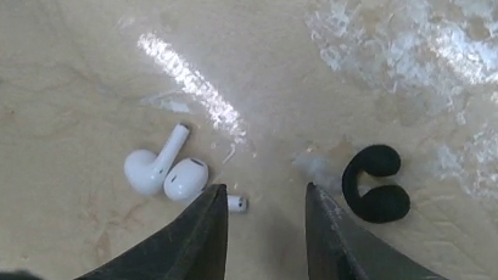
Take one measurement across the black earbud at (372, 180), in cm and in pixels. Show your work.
True span ≈ 2.6 cm
Opposite edges: (365, 148), (382, 222)
Span in pixels = √((382 − 365)² + (222 − 148)²) = 76 px
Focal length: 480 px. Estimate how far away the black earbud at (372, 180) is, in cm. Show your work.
Depth = focal length × true span ÷ span in pixels = 480 × 2.6 ÷ 76 = 16.4 cm
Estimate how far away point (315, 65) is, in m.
0.17
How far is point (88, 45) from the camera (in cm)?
19.9
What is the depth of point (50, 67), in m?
0.20
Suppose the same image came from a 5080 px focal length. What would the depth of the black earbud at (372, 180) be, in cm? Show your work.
Depth = focal length × true span ÷ span in pixels = 5080 × 2.6 ÷ 76 = 173.8 cm
